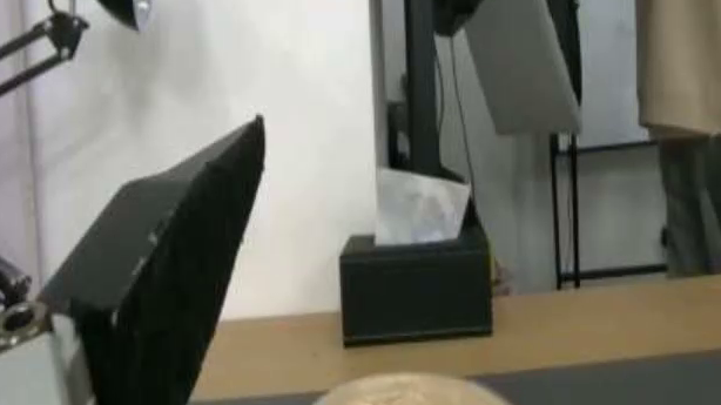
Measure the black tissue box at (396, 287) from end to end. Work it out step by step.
True size ≈ 19.4 cm
Opposite edges: (341, 292), (490, 280)
Size in the image = √((490 - 341)² + (292 - 280)²) = 149 px
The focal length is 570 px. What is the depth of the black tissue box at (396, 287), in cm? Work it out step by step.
Depth = focal length · true size / size in the image = 570 · 19.4 / 149 = 74.2 cm
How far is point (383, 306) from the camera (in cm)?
74.2
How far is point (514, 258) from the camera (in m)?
3.23
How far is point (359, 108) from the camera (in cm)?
90.1
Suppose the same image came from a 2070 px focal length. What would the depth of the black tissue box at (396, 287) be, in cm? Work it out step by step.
Depth = focal length · true size / size in the image = 2070 · 19.4 / 149 = 269.5 cm
